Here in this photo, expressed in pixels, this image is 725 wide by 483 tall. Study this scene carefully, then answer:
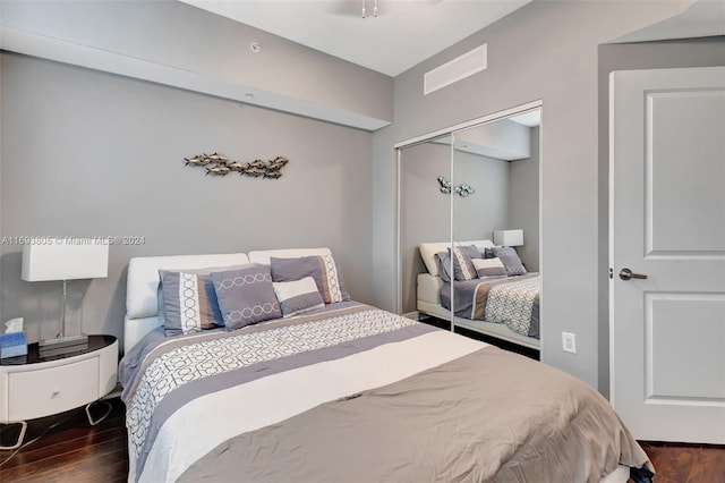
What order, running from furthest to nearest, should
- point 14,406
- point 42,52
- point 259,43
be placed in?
point 259,43, point 42,52, point 14,406

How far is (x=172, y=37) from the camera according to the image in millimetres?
2232

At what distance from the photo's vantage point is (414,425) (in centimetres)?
103

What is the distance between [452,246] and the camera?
2.99 meters

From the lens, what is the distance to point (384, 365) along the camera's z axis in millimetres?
1495

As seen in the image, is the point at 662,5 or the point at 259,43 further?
the point at 259,43

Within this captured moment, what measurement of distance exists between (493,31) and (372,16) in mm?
918

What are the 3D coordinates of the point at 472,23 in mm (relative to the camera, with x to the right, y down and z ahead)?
(834, -1647, 2494)

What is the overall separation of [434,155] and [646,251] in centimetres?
175

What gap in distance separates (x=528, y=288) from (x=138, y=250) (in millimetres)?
2832

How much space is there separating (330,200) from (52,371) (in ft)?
7.81

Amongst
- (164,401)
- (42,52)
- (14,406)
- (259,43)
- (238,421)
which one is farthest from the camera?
(259,43)

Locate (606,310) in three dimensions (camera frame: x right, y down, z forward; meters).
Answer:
(1.46, 0.41, 1.97)

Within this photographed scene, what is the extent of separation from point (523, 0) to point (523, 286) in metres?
1.96

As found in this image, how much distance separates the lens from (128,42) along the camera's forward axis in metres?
2.09

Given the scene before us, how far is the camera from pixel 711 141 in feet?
5.92

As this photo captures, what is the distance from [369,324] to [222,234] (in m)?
1.50

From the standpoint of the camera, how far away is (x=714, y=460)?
1737mm

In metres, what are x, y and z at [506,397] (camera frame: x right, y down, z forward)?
(0.52, 0.56, 1.19)

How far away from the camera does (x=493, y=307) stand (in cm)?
261

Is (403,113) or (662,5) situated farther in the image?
(403,113)

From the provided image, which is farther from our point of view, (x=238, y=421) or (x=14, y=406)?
(x=14, y=406)

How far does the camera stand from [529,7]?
2256 millimetres
